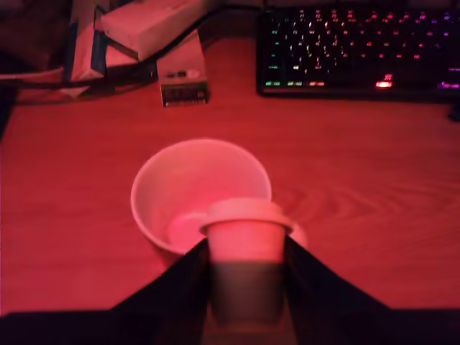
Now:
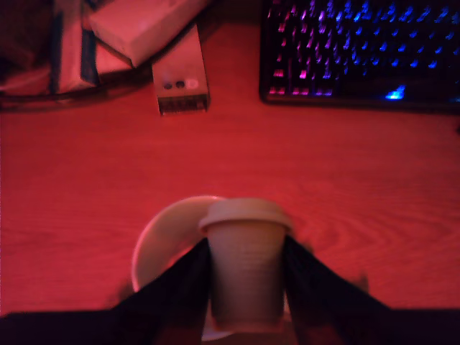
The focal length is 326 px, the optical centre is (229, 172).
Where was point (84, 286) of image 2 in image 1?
[90, 268]
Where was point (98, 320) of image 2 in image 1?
on the gripper
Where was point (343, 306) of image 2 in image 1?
on the gripper
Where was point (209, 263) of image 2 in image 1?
on the gripper
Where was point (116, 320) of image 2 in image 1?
on the gripper
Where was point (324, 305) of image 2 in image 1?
on the gripper
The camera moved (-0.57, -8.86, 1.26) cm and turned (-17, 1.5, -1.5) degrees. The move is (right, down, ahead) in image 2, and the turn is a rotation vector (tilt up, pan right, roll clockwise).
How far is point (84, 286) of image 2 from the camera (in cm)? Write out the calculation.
Match in image 1: (90, 268)
Lens distortion: small
Without the rotation = (90, 268) rotated by (17, -1.5, 1.5) degrees = (84, 166)
Disparity in y = 166 - 286 = -120 px
Pixels from centre = 166 - 172 = -6 px
Depth = (focal length · move down - pixels from centre · move ahead) / disparity = (326 · (-8.86) - (-6) · 1.26) / (-120) = (-2888.36 - (-7.56)) / (-120) = -2880.8 / (-120) = 24.0 cm
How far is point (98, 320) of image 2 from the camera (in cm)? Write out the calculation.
Match in image 1: it moves with the camera, so can't triangulate
Estimated depth ≈ 5.7 cm
